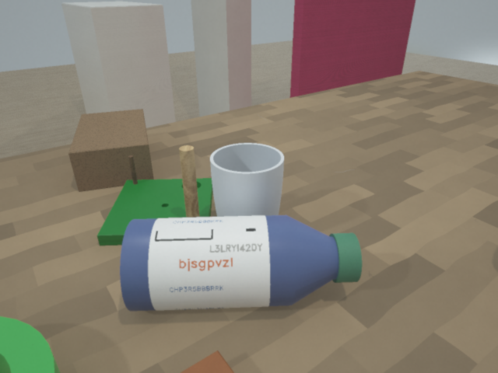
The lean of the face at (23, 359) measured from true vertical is 90°.
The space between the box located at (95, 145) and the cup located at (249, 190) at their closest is 0.110 m.
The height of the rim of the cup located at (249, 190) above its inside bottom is 0.062 m.
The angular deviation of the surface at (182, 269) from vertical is 33°.
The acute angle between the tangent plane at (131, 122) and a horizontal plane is 0°.
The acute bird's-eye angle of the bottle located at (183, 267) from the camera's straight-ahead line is 88°.
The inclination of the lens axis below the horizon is 29°.
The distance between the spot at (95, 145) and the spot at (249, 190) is 0.189 m.
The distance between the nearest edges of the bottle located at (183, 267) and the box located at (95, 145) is 0.133 m.
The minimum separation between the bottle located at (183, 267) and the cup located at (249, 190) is 0.008 m.
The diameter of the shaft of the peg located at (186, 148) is 0.010 m.
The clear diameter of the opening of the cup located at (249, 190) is 0.047 m.
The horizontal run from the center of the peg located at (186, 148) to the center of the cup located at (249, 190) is 0.044 m.
